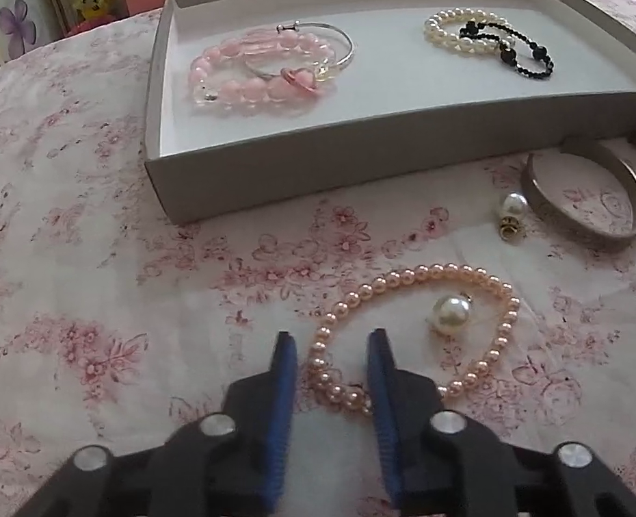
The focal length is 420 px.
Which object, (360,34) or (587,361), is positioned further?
(360,34)

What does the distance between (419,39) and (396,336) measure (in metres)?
0.211

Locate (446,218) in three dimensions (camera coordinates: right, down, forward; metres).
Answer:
(0.051, -0.016, 0.160)

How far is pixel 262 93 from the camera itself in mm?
204

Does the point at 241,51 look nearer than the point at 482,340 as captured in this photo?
No

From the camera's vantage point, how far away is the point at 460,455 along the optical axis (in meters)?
0.067

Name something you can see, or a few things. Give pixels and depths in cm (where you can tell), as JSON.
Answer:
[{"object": "wide metal cuff bangle", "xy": [587, 200]}, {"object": "pink pearl bracelet", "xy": [478, 276]}, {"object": "grey tray", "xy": [423, 139], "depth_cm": 15.7}]

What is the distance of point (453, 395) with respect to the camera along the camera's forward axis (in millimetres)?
119

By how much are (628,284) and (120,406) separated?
194 mm

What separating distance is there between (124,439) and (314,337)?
0.232ft

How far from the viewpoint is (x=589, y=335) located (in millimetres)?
126

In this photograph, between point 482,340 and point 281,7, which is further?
point 281,7

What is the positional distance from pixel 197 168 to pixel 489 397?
0.124 metres

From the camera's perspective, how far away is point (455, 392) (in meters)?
0.119

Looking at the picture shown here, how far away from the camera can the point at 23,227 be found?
170mm

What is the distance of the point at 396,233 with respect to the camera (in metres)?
0.157

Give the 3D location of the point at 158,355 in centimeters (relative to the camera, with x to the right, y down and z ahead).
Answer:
(-5.4, 3.3, 13.2)

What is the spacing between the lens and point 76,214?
17.2 centimetres
